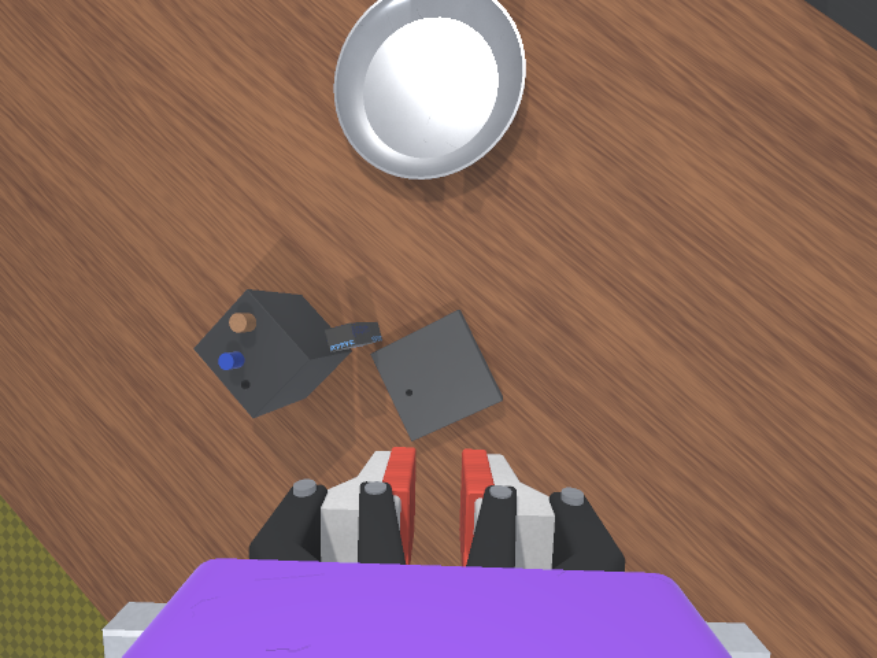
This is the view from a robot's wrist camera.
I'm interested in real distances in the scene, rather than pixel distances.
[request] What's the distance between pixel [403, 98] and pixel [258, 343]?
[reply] 20.4cm
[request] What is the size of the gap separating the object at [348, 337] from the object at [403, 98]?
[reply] 10.6cm
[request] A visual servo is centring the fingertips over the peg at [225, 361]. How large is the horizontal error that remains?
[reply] 15.4cm
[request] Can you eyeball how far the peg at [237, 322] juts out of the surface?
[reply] 1.0cm
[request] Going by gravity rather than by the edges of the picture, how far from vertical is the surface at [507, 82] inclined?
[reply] 67°
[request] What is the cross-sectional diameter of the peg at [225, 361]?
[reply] 1.0cm
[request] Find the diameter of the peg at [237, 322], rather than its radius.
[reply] 1.2cm
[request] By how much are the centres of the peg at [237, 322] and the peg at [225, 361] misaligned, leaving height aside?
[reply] 2.5cm
